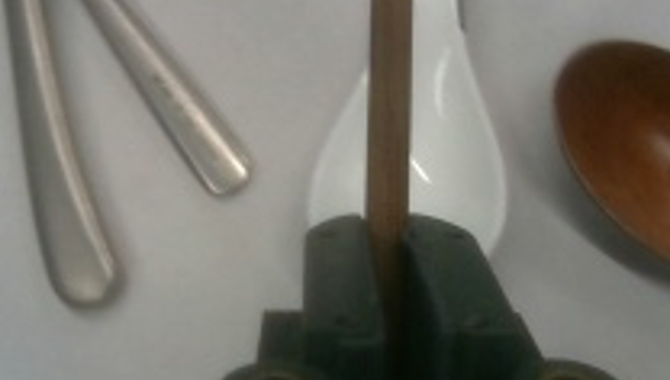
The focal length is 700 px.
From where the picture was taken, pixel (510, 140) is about 17.0 cm away.
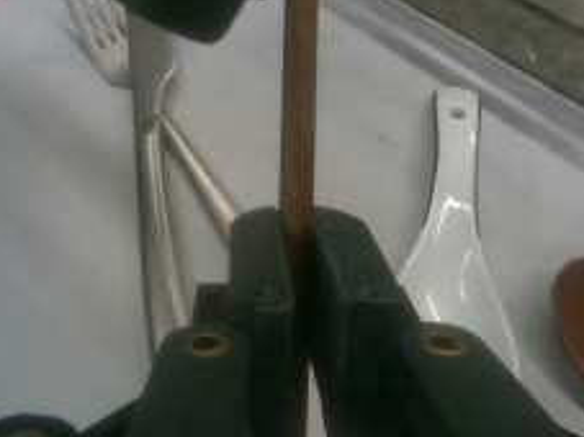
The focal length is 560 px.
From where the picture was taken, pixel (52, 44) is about 25.2 cm away.
